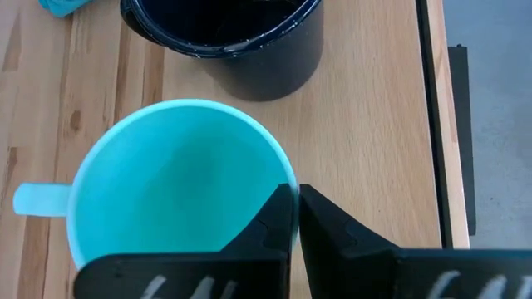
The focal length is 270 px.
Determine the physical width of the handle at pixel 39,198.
~0.5 inches
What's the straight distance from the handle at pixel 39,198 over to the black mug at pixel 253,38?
~4.0 inches
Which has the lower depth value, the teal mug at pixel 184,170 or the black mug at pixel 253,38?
The black mug
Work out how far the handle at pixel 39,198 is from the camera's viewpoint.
~3.8 inches
